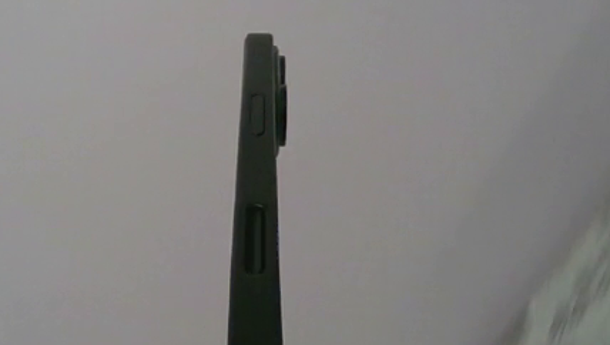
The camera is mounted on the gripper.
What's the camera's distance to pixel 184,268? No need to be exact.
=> 51 cm.
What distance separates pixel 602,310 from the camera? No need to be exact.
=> 45 cm.
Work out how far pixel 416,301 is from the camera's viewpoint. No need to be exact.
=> 53 cm.
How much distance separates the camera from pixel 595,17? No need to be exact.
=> 45 cm.
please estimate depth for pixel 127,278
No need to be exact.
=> 51 cm.
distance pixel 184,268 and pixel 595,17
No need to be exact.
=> 36 cm.
